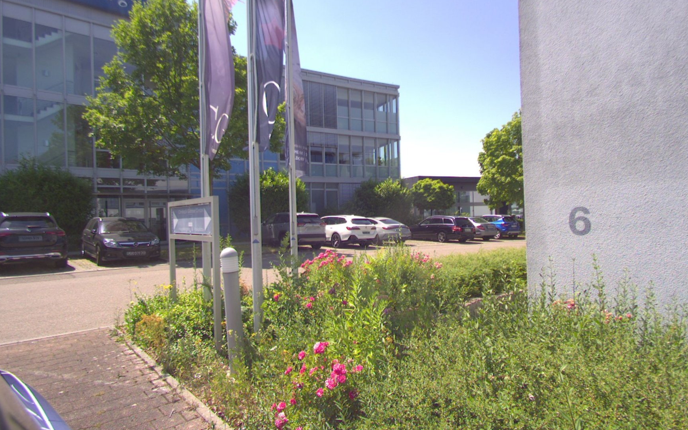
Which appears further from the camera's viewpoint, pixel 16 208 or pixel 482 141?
pixel 482 141

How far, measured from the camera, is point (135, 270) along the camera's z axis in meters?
11.8

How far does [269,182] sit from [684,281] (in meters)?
19.5

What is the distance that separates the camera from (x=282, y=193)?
22631mm

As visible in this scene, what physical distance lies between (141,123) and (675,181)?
14877mm

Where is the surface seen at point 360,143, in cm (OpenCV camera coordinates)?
(134, -579, 3266)

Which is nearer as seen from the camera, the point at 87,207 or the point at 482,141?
the point at 87,207

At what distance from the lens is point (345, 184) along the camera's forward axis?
30.2m

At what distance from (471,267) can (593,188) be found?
3792mm

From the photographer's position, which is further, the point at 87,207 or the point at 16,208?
the point at 87,207

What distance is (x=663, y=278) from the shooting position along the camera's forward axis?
480 cm

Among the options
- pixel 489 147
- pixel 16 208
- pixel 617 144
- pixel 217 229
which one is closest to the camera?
pixel 217 229

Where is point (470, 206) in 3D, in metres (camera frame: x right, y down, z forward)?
(16.21, -1.03, 50.28)

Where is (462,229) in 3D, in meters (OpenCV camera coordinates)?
(6.55, 0.77, 21.70)

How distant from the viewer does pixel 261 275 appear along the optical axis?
10.9 meters

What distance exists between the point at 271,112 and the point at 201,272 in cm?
790

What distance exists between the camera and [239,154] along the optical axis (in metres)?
15.1

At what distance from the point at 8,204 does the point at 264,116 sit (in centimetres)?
1616

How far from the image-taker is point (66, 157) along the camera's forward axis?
20.0 meters

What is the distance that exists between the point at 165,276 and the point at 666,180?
10784mm

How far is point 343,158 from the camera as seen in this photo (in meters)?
35.9

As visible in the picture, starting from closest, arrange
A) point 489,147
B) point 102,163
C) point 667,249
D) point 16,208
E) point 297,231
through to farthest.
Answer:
1. point 667,249
2. point 297,231
3. point 16,208
4. point 102,163
5. point 489,147

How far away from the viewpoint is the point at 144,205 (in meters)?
26.6
